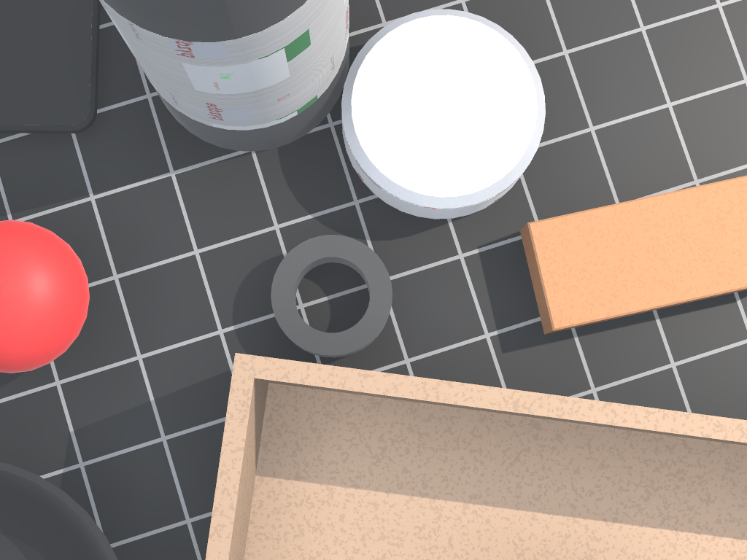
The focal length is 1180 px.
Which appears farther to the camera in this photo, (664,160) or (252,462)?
(664,160)

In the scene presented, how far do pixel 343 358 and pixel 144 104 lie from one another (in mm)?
142

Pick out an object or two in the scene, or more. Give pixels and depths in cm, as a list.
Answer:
- can (442, 113): 48.8 cm

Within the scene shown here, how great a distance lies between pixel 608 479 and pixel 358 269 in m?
0.14

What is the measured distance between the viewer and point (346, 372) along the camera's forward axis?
0.43 meters

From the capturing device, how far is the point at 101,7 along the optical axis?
52.6cm

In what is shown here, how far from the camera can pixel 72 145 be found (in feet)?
1.70

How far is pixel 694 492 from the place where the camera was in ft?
1.65

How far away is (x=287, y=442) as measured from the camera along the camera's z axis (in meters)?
0.50

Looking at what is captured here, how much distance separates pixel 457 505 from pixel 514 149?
0.15m

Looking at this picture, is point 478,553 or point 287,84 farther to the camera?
point 478,553

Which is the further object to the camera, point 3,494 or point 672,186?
point 672,186

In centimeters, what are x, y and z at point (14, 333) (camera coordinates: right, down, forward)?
(-13.9, 2.1, 45.8)

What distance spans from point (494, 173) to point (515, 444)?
116 mm

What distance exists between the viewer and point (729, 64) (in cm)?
52.8

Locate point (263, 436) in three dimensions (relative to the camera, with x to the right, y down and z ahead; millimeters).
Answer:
(-47, 67, 504)

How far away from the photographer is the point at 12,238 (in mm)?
464

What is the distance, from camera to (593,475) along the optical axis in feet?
1.65
